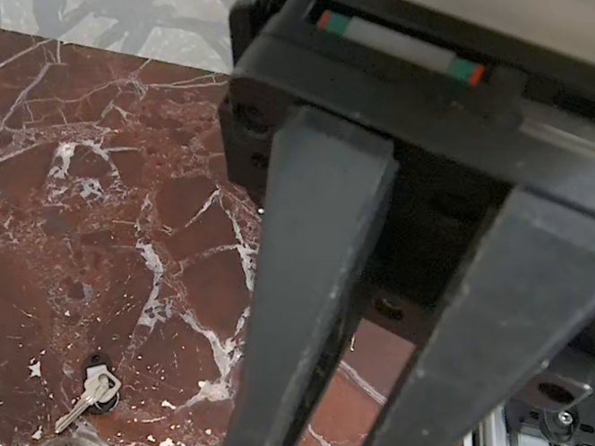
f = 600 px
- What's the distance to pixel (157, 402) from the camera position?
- About 404 millimetres.
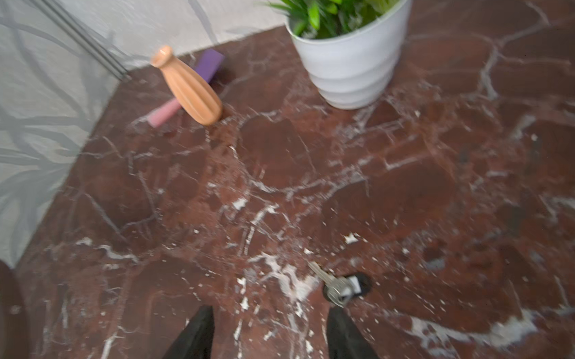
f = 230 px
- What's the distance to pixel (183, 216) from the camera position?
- About 352 millimetres.
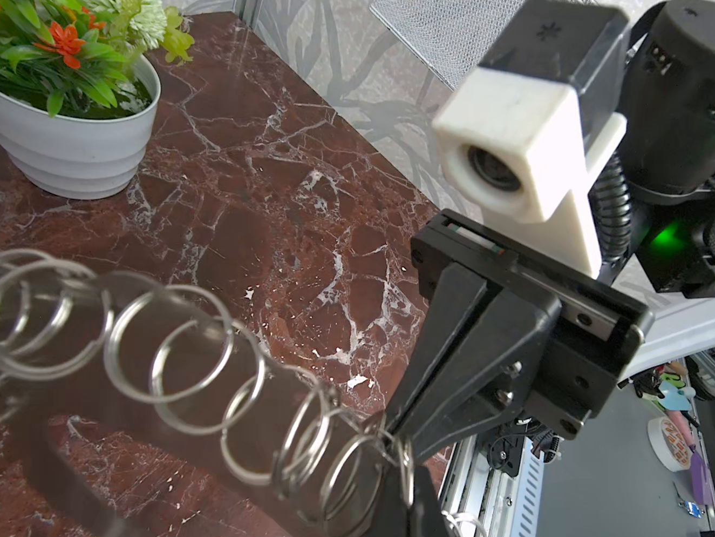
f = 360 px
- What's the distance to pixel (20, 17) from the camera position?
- About 297 millimetres.
